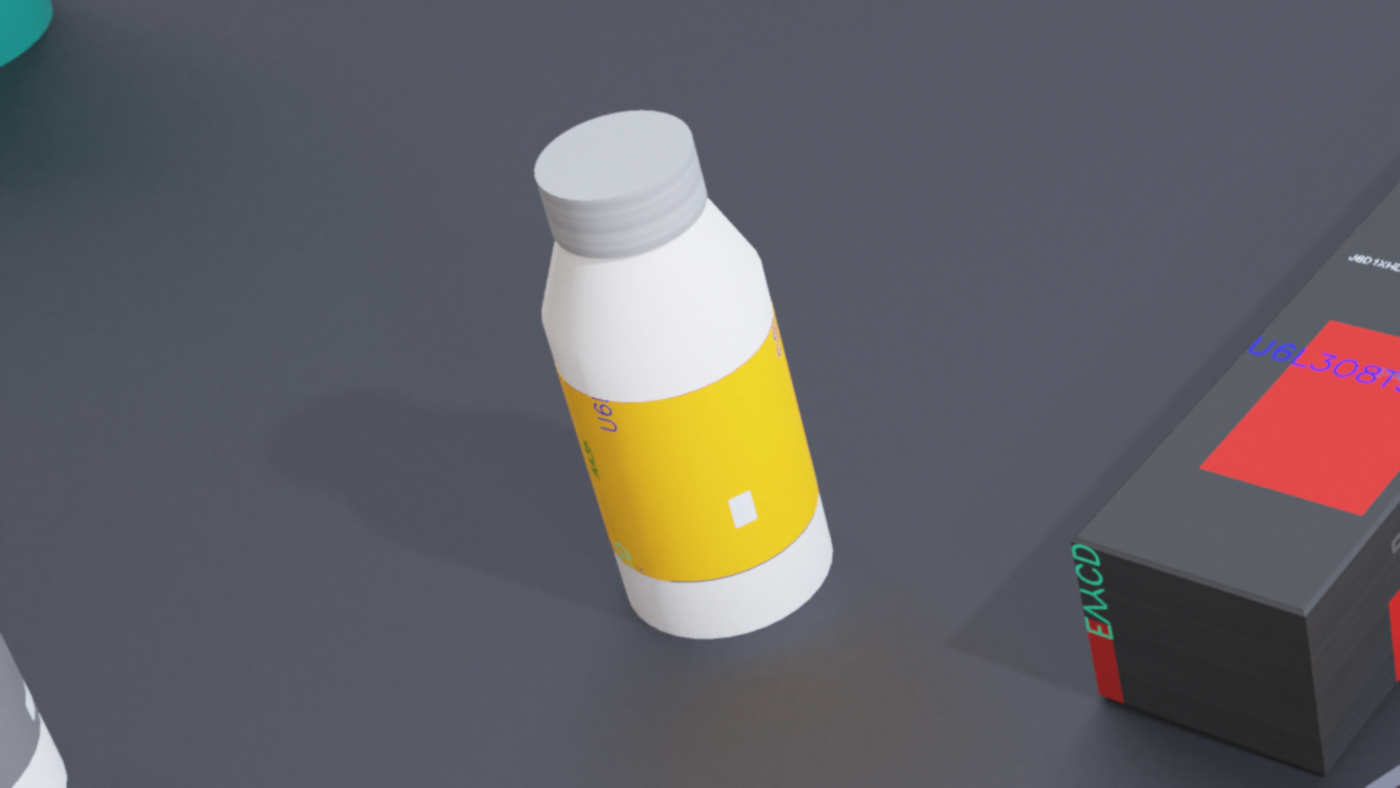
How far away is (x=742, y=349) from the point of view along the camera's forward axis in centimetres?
52.9

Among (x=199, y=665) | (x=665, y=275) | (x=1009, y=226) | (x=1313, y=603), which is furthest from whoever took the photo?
(x=1009, y=226)

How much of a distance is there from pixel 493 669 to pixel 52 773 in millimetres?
90

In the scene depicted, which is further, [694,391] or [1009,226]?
[1009,226]

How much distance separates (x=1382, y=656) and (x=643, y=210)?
155 millimetres

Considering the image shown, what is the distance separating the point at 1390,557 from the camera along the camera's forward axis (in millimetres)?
494

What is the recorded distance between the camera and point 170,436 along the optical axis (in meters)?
0.663

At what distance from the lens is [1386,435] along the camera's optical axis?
0.505 metres

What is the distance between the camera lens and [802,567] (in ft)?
1.841

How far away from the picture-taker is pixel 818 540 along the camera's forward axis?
56.5 centimetres

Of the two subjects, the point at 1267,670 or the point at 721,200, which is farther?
the point at 721,200

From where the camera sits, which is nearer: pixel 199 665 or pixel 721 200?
pixel 199 665

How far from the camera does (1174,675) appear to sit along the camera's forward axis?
506 millimetres

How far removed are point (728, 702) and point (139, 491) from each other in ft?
0.567

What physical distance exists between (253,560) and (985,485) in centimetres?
16.2

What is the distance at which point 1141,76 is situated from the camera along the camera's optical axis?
69.6 centimetres

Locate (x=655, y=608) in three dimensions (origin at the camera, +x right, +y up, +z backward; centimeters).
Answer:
(-0.9, -4.3, -56.4)

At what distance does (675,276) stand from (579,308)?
0.020m

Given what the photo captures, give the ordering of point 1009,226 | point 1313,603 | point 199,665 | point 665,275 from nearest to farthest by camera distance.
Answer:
point 1313,603 < point 665,275 < point 199,665 < point 1009,226

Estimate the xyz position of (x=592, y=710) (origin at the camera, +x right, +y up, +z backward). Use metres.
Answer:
(-0.021, -0.062, -0.553)

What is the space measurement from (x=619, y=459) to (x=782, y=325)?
0.373 ft

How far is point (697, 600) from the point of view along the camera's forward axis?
557 millimetres

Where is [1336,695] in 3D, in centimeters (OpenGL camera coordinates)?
(11.1, -5.3, -49.1)
